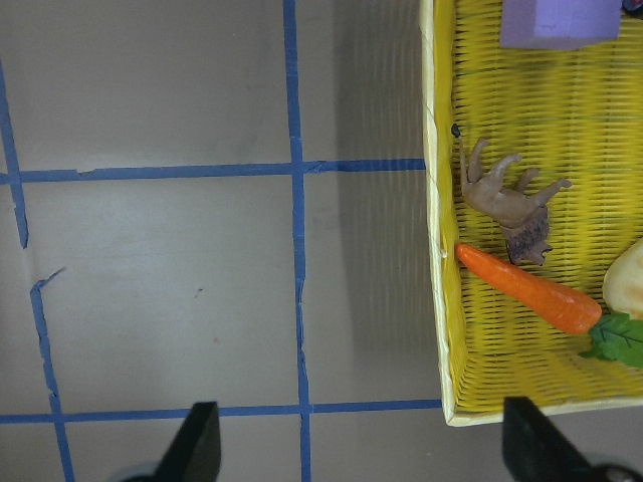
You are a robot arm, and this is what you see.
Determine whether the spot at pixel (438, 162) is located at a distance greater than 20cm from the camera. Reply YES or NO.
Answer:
YES
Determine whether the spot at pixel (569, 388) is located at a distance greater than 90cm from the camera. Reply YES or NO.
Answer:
NO
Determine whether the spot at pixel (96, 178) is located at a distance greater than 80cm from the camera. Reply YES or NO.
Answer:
NO
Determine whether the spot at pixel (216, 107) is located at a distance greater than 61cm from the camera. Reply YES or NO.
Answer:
NO
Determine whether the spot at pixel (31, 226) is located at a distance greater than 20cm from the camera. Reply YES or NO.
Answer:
YES
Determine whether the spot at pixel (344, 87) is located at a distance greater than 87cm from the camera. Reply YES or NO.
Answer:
NO
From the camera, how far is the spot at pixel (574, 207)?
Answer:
40.8cm
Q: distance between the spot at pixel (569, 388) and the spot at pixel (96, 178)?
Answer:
44.3cm
